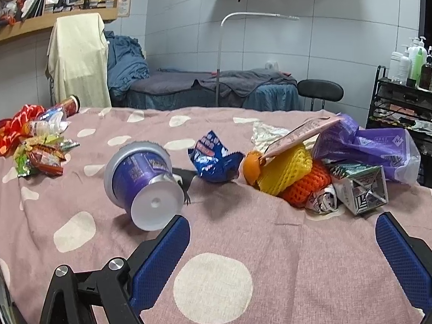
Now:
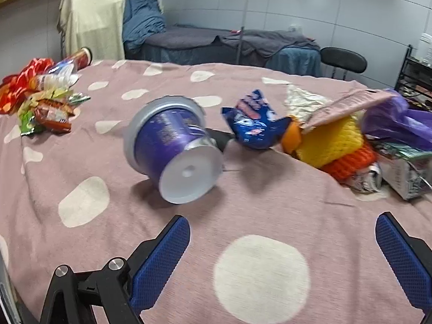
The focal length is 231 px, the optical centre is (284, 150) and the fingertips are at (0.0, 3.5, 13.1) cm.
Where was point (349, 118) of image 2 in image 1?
[300, 146]
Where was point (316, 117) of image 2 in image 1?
[269, 149]
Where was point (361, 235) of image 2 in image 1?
[303, 249]
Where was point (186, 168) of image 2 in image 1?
[153, 200]
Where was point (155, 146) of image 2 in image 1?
[127, 183]
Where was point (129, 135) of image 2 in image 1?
[107, 174]
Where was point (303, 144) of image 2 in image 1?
[262, 175]
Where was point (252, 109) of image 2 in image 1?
[208, 148]
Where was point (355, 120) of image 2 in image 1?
[308, 147]
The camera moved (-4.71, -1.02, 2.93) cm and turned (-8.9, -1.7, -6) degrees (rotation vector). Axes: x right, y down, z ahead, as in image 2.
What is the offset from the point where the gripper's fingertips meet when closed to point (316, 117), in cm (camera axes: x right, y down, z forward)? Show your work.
In image 1: (269, 149)
Lens distortion: small
Corrected for the turn = (269, 149) rotated by (8.9, 1.7, 6) degrees = (278, 112)
Disparity in x = 278 - 316 = -38 px
Pixels from centre = 278 - 284 = -6 px
Depth = (focal length × move right - pixels from centre × move ahead) / disparity = (231 × (-4.71) - (-6) × 2.93) / (-38) = (-1088.01 - (-17.58)) / (-38) = -1070.43 / (-38) = 28.2 cm
Right of the camera = (x - centre x) × depth / focal length = (316 - 284) × 28.2 / 231 = 3.9 cm
Down from the camera = (y - centre y) × depth / focal length = (117 - 150) × 28.2 / 231 = -4.0 cm
Offset = (right, down, depth) - fingertips = (3.9, -4.0, 28.2) - (0.0, 3.5, 13.1) = (3.9, -7.5, 15.1) cm
Between the fingers? no
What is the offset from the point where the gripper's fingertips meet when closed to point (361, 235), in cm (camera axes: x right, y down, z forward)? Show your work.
In image 1: (303, 249)
Lens distortion: too large to triangulate
Estimated depth ≈ 16.9 cm
Right of the camera ≈ 6.2 cm
Down from the camera ≈ 6.8 cm
Offset = (right, down, depth) - fingertips = (6.2, 6.8, 16.9) - (0.0, 3.5, 13.1) = (6.2, 3.3, 3.8) cm
Between the fingers? no
